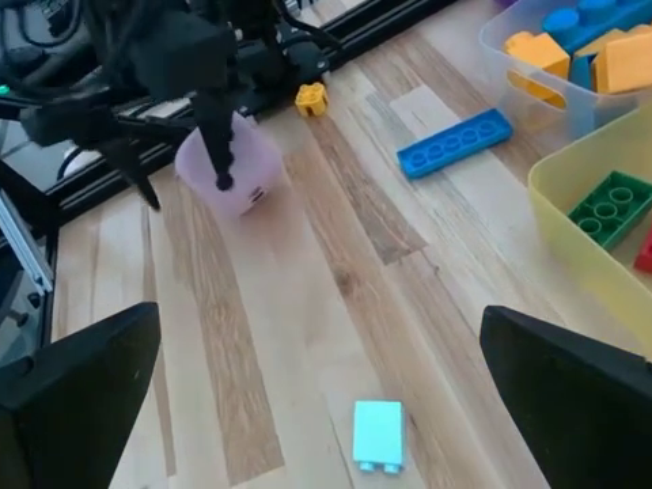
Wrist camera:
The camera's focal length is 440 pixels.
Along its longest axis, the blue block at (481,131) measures 9.8 cm.
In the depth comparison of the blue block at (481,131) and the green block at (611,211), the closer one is the green block.
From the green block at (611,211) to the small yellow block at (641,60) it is 9.7 cm.
